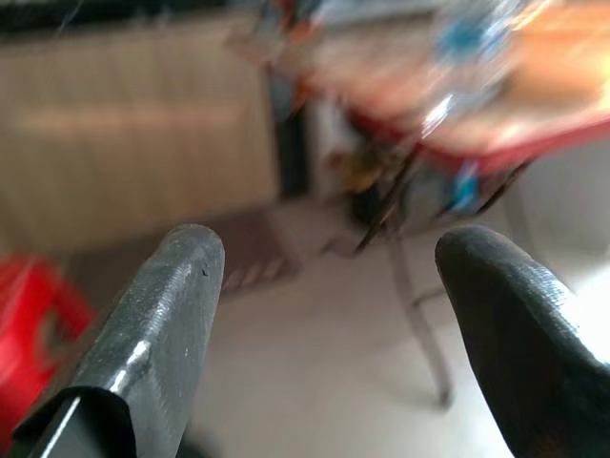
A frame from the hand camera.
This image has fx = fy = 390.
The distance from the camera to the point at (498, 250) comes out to 8.4 centimetres.
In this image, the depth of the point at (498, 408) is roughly 7.6 centimetres.
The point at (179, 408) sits 7.1 centimetres from the camera.
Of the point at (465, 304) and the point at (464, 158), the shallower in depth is the point at (465, 304).
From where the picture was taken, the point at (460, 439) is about 80.2 centimetres away.
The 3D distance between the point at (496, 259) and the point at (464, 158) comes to 22.9 centimetres.
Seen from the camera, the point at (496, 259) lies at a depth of 8.1 centimetres.
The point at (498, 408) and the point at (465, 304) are 2.2 centimetres apart.
